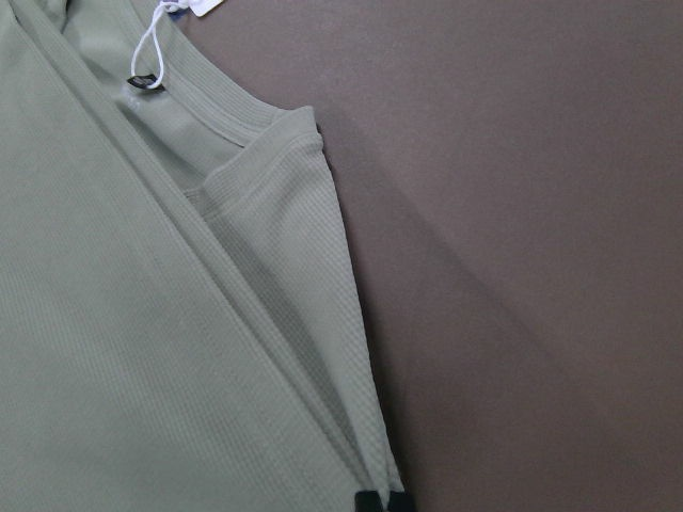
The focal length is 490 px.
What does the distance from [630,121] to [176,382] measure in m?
0.223

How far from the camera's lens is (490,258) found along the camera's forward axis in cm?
20.9

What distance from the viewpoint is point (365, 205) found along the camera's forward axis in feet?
0.743

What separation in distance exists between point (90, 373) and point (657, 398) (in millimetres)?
239

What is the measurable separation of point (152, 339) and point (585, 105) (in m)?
0.218

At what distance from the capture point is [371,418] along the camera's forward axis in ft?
0.555

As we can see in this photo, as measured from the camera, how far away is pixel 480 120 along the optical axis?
22.2cm

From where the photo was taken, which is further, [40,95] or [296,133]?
[40,95]

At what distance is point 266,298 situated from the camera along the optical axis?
0.743 feet

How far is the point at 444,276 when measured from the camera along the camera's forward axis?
0.212m

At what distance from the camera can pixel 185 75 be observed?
0.857ft

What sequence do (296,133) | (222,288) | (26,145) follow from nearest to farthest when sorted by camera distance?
1. (222,288)
2. (296,133)
3. (26,145)

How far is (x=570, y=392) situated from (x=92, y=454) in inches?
8.05

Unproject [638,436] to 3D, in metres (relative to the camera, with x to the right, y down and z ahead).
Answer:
(0.110, 0.068, 0.184)

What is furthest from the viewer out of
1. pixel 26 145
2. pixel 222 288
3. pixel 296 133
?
pixel 26 145

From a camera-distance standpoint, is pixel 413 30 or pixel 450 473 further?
pixel 413 30

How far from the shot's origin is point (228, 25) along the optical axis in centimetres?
26.4

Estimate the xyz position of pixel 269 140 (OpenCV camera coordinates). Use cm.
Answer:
(-3.6, -5.6, 24.3)

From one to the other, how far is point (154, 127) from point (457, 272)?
0.561ft

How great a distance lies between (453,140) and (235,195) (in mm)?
106

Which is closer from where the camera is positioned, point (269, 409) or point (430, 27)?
point (269, 409)

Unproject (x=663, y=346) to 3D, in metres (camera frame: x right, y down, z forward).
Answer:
(0.122, 0.035, 0.187)

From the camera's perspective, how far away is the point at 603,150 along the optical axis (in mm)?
208
